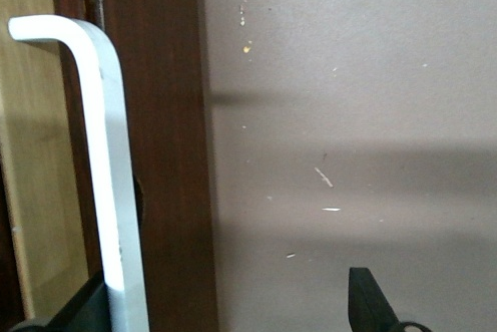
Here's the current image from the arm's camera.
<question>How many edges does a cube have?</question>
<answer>A cube has twelve edges.</answer>
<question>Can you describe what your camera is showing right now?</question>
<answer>A pale bar handle stands out on the left in front of light and dark wood, beside a plain greyish-brown surface with small marks or scraps on it, and dark gripper fingers show at the bottom edge.</answer>
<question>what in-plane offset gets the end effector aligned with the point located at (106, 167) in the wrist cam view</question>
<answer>Left 3.9 centimetres, up 5.4 centimetres.</answer>
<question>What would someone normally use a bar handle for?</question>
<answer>It is normally gripped to pull a door or drawer open or push it closed.</answer>
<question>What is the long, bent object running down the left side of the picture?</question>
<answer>It looks like a pale metal bar handle.</answer>
